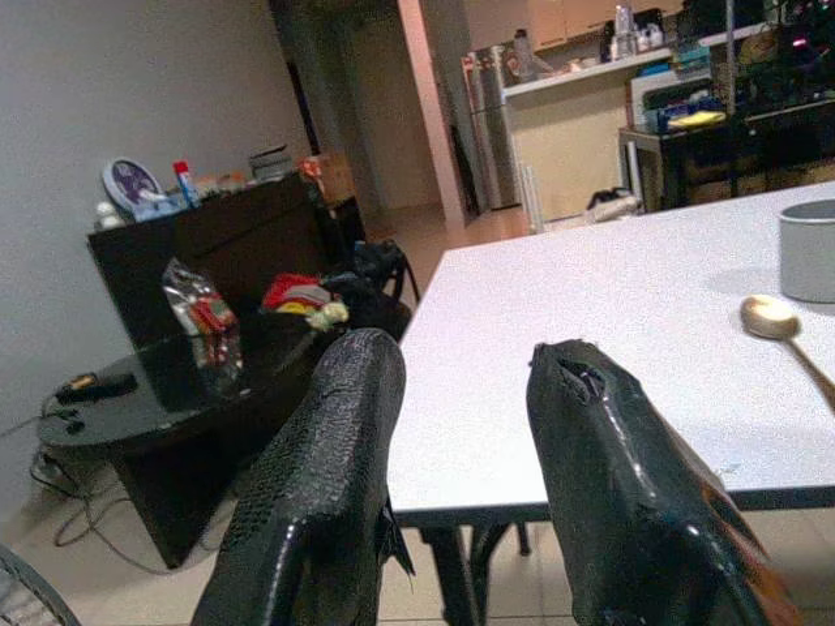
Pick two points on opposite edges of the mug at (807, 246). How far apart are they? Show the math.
True size ≈ 8.9 cm
Edge pixels: (807, 204), (807, 300)
Apparent size = 300 − 204 = 96 px
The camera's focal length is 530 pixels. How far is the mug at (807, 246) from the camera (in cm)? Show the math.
Distance from the camera = focal length × true size ÷ apparent size = 530 × 8.9 ÷ 96 = 49.1 cm
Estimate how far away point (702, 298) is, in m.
0.537
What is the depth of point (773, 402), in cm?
36.0
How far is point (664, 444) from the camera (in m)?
0.065
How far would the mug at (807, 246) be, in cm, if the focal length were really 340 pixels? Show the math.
Distance from the camera = focal length × true size ÷ apparent size = 340 × 8.9 ÷ 96 = 31.5 cm
